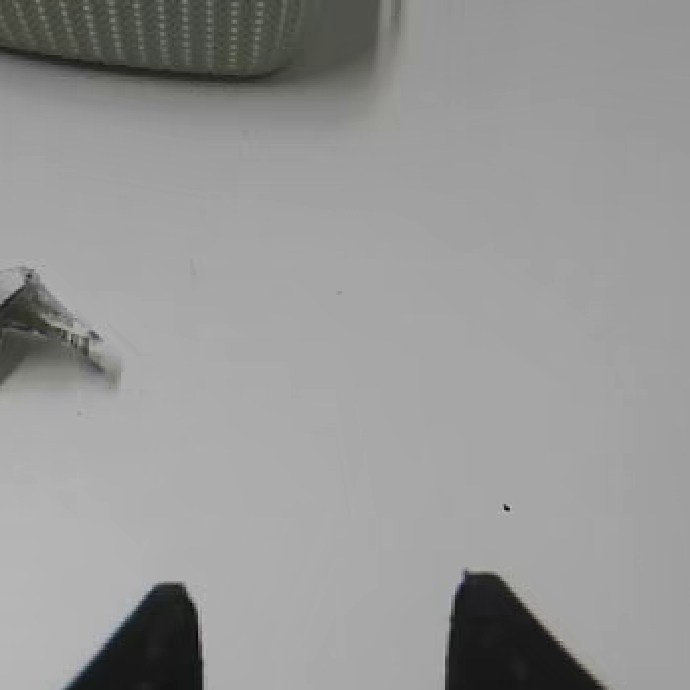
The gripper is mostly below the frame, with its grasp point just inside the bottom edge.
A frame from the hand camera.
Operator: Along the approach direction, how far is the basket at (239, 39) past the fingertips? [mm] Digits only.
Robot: 380
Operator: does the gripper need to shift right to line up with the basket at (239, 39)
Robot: no
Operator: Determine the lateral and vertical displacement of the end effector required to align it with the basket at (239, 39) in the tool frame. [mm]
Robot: left 33 / up 55
